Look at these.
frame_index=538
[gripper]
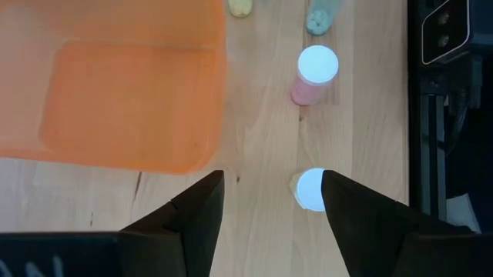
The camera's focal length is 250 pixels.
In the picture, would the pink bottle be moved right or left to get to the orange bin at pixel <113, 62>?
left
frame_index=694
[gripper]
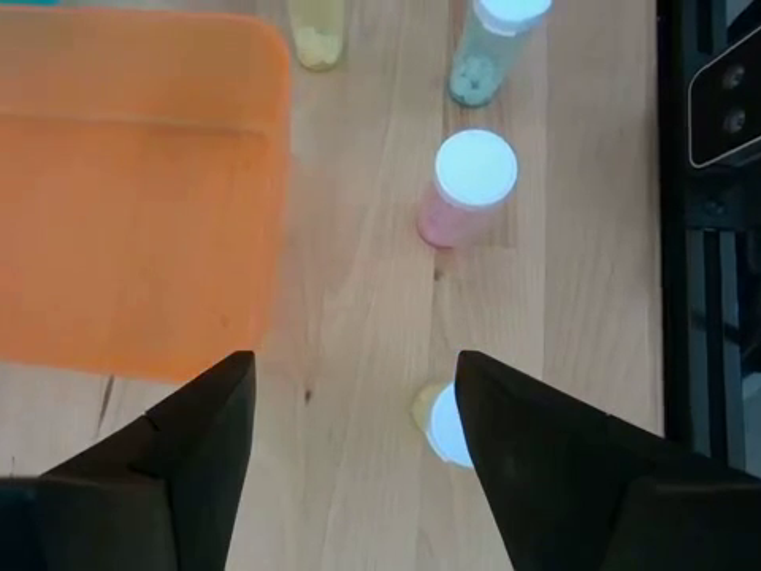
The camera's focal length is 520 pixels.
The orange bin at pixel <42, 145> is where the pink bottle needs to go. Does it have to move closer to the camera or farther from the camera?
farther
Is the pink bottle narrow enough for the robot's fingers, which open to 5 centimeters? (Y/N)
Y
